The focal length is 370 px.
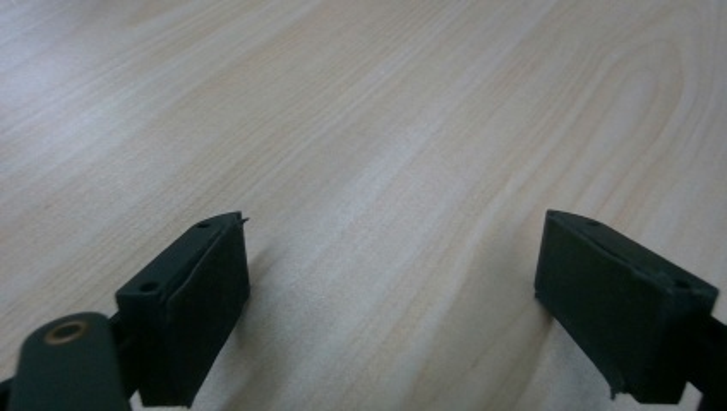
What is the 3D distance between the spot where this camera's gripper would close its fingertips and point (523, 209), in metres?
0.042

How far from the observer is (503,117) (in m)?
0.135

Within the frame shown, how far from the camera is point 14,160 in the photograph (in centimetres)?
12.4

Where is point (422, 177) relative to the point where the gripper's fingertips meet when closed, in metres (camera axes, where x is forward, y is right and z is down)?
(0.009, 0.010, -0.017)

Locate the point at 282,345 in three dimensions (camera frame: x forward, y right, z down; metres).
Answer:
(0.097, -0.021, 0.037)

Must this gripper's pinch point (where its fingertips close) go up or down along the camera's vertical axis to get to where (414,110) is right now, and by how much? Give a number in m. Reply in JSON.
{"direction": "up", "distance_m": 0.042}

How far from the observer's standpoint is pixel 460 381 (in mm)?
94

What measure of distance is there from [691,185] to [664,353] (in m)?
0.091

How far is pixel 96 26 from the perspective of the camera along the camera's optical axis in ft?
0.517

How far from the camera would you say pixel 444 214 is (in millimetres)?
116

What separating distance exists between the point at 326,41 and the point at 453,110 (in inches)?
2.41

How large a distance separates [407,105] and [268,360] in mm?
97

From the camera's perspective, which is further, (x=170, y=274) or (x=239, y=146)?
(x=239, y=146)

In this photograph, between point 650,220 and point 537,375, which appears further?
point 650,220

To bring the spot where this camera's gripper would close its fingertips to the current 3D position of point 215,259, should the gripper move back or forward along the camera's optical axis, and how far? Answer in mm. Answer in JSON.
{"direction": "back", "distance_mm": 39}

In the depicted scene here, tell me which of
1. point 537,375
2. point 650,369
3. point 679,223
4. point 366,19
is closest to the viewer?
point 650,369

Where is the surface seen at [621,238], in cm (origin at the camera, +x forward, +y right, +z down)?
(7.3, 5.1, 0.7)

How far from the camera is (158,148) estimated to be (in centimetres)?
12.7

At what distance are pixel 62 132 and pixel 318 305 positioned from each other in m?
0.111

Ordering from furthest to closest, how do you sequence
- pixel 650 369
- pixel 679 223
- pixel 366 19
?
pixel 366 19 → pixel 679 223 → pixel 650 369

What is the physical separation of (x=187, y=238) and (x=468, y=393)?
0.249 ft

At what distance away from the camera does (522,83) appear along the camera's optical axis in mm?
144

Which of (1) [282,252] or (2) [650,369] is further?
(1) [282,252]

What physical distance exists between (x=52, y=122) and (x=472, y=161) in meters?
0.149

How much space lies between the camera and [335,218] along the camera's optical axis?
11.5 centimetres

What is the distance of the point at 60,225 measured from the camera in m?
0.113

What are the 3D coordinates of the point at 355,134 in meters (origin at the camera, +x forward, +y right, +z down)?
(0.131, -0.003, -0.025)
